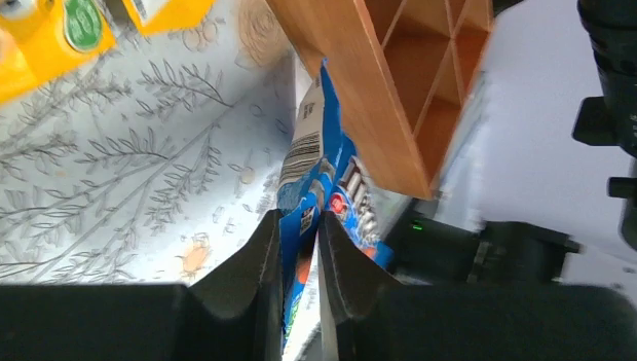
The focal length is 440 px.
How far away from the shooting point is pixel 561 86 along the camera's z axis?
598mm

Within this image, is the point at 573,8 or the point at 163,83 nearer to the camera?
the point at 163,83

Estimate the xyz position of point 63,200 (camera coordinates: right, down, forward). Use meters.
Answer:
(-0.086, 0.007, 0.147)

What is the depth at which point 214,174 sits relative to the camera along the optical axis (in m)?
0.207

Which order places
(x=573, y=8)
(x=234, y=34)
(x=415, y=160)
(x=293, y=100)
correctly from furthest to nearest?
(x=573, y=8)
(x=415, y=160)
(x=293, y=100)
(x=234, y=34)

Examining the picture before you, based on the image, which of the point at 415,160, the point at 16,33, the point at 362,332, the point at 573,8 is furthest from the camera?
the point at 573,8

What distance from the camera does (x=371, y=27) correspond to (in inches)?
7.82

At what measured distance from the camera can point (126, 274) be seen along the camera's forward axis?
0.179 m

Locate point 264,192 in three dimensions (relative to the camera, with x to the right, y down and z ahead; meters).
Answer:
(-0.030, 0.007, 0.245)

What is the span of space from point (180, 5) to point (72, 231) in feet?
0.291

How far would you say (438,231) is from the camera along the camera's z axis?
0.433 metres

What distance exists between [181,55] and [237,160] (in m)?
0.063

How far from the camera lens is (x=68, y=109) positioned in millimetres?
140

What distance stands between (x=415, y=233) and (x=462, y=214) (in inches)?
11.27

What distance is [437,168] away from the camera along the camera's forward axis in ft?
1.174

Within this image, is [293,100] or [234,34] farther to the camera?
[293,100]

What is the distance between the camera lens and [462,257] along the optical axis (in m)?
0.412

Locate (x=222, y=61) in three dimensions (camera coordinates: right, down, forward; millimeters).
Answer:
(-43, -53, 193)

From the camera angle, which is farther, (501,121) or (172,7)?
(501,121)

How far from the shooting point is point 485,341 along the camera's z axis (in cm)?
3.2

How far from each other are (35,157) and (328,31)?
13.5 centimetres

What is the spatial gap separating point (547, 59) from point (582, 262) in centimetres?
33.2

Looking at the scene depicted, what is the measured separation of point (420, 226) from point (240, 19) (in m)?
0.306
